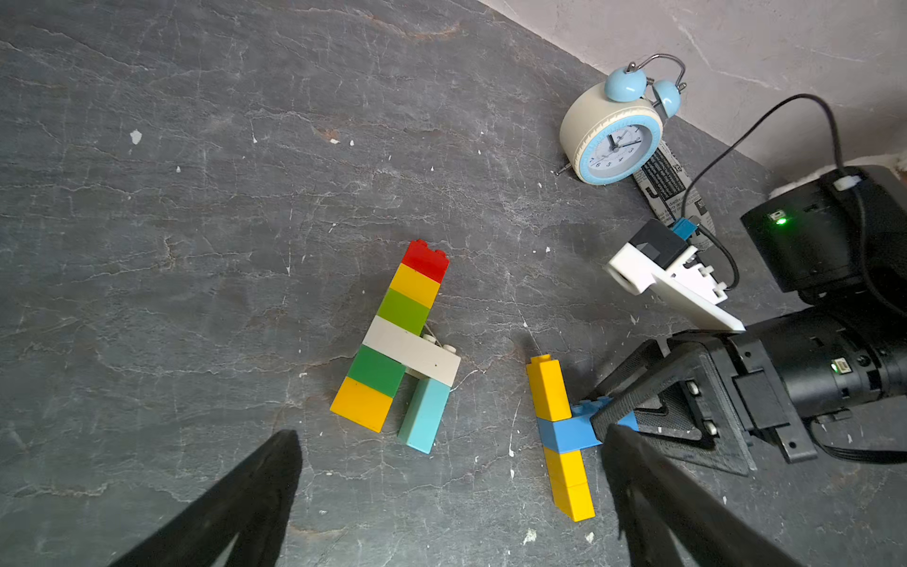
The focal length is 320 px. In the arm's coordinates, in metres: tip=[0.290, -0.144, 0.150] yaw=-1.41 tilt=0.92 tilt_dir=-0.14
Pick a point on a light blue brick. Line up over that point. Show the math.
Light blue brick: at (423, 417)
Where the gripper would land: (380, 431)
Error right in the picture ≈ 0.022 m
Error up in the picture ≈ 0.008 m
Picture right, in the arm's axes = (cos(yaw), sin(yaw)) = (cos(-1.41), sin(-1.41)) = (0.160, -0.987)
Picture up, in the arm's axes = (-sin(yaw), cos(yaw)) = (0.987, 0.160)
Move = error right * picture right + error up * picture up = 0.022 * (0.160, -0.987) + 0.008 * (0.987, 0.160) = (0.011, -0.020) m
New position = tip + move = (0.290, -0.144) + (0.011, -0.020) = (0.301, -0.164) m
Distance to move = sqrt(0.011^2 + (-0.020)^2) = 0.023 m
Lined up before moving (within 0.02 m)? 0.023 >= 0.02, so no
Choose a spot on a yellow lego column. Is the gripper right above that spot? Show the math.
Yellow lego column: at (550, 388)
Where the gripper would land: (380, 431)
Error right in the picture ≈ 0.120 m
Error up in the picture ≈ 0.026 m
Picture right, in the arm's axes = (cos(yaw), sin(yaw)) = (cos(-1.41), sin(-1.41)) = (0.160, -0.987)
Picture up, in the arm's axes = (-sin(yaw), cos(yaw)) = (0.987, 0.160)
Move = error right * picture right + error up * picture up = 0.120 * (0.160, -0.987) + 0.026 * (0.987, 0.160) = (0.045, -0.114) m
New position = tip + move = (0.290, -0.144) + (0.045, -0.114) = (0.335, -0.258) m
Distance to move = sqrt(0.045^2 + (-0.114)^2) = 0.123 m
Lined up (within 0.02 m)? 0.123 >= 0.02, so no
